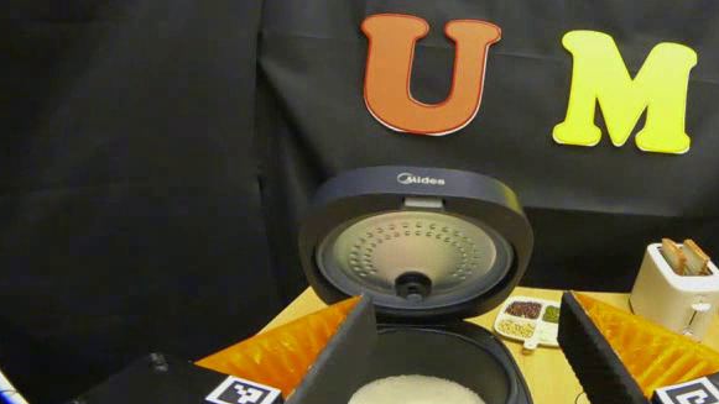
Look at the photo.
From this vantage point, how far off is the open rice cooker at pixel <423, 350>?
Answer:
0.452 m
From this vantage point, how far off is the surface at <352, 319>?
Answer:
0.138 m
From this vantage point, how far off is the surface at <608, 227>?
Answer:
0.763 m
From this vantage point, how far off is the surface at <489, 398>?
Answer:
0.394 m
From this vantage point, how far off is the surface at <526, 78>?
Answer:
0.739 m
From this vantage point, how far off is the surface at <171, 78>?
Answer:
0.695 m
